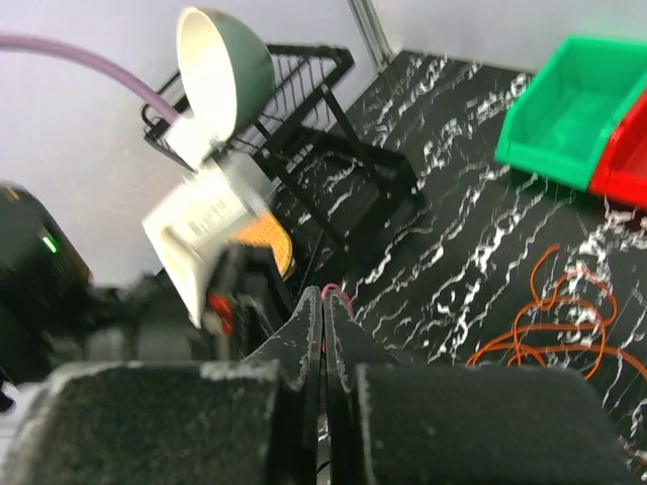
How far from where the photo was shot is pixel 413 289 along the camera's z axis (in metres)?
0.52

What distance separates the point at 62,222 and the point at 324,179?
422 mm

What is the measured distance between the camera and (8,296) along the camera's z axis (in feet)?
0.51

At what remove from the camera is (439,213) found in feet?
1.85

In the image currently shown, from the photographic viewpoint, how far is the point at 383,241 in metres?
0.58

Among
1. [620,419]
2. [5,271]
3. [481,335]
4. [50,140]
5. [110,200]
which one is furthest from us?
[110,200]

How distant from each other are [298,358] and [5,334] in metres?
0.16

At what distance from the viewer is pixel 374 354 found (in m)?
0.09

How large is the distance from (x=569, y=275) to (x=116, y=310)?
1.496 ft

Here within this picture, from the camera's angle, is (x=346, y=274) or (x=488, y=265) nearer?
(x=488, y=265)

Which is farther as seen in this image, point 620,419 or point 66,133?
point 66,133

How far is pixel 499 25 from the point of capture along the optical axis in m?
0.59

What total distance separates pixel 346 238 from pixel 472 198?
189mm

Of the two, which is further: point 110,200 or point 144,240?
point 144,240

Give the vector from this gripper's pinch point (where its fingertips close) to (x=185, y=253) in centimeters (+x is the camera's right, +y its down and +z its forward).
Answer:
(-5.9, -1.7, 1.9)

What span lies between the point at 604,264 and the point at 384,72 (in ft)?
1.76

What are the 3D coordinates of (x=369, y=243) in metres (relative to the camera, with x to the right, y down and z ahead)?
(0.059, -0.005, 0.560)

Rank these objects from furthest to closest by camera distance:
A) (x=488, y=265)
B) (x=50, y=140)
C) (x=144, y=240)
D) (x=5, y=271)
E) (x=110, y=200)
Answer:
(x=144, y=240) > (x=110, y=200) > (x=50, y=140) > (x=488, y=265) > (x=5, y=271)

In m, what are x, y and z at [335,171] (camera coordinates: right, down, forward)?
(0.013, -0.133, 0.699)

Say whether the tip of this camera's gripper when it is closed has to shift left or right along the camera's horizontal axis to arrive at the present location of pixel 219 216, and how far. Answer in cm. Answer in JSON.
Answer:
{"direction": "left", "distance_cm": 4.3}

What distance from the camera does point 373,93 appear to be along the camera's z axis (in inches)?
29.96

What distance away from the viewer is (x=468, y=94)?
2.140 ft

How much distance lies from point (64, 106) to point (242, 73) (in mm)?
278

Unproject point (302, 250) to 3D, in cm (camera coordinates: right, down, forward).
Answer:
(-4.0, 0.5, 64.0)

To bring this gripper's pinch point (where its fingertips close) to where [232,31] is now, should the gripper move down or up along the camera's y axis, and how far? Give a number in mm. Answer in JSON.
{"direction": "up", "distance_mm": 262}

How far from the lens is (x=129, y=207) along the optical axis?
655 millimetres

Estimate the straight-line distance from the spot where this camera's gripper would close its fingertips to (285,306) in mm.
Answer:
88
